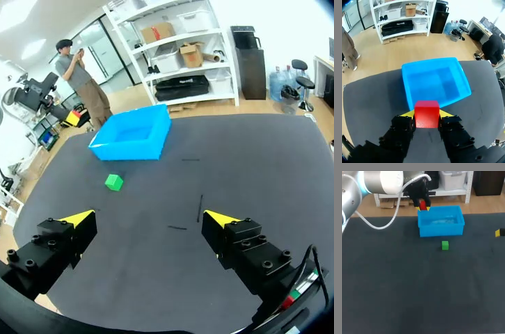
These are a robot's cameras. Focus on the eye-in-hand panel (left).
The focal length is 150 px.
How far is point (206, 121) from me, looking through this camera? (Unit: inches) 16.7
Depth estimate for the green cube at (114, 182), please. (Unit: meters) 0.345
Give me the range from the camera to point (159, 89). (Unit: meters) 1.763
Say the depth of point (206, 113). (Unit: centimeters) 162.7
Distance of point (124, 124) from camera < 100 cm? Yep.
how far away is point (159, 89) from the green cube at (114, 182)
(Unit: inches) 69.9
